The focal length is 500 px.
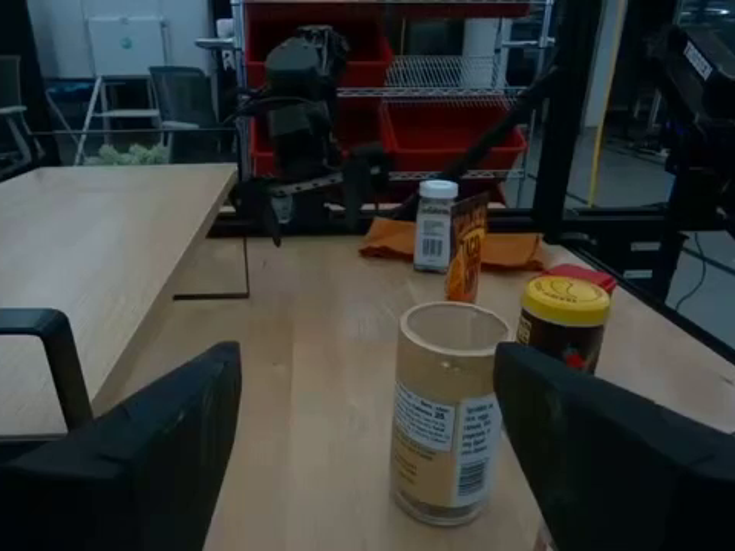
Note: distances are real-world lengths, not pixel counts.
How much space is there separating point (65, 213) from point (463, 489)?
0.301m

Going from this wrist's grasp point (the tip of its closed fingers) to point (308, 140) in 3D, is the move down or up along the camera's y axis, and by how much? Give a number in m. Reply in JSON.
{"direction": "up", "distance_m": 0.169}

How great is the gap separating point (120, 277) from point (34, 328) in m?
0.110

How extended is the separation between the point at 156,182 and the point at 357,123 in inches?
71.01

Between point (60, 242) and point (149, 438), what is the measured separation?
251 mm

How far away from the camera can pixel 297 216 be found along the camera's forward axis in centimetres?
74.9

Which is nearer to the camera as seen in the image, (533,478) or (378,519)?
(533,478)

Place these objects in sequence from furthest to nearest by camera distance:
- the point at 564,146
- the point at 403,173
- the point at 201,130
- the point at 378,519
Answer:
the point at 201,130 > the point at 403,173 > the point at 564,146 > the point at 378,519

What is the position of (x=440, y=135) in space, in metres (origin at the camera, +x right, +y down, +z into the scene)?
(0.312, -0.613, 2.208)

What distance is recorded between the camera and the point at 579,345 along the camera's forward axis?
0.997ft

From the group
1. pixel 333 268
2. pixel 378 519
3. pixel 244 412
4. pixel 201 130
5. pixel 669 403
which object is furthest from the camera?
pixel 201 130

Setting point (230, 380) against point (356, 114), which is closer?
point (230, 380)

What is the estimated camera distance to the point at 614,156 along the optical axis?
16.551 ft

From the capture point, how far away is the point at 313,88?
547mm

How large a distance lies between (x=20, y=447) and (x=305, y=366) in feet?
0.994

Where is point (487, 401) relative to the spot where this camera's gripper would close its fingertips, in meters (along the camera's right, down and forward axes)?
(0.058, 0.042, 0.138)

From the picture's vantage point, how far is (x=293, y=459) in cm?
31.7

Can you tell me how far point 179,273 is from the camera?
0.238m

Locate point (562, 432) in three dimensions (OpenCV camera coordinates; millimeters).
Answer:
(32, 26, 84)

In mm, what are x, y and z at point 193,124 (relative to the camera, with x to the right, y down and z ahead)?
(-1194, -1036, 3312)

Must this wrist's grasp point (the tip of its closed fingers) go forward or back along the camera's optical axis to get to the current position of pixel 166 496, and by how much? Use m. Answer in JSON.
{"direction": "back", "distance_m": 0.045}

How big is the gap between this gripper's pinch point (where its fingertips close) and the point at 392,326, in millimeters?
380

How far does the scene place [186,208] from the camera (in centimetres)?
32.9

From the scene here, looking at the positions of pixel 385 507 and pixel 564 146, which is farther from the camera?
pixel 564 146

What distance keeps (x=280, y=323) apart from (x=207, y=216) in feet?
0.625

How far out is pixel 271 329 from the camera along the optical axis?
18.78 inches

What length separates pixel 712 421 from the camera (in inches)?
14.76
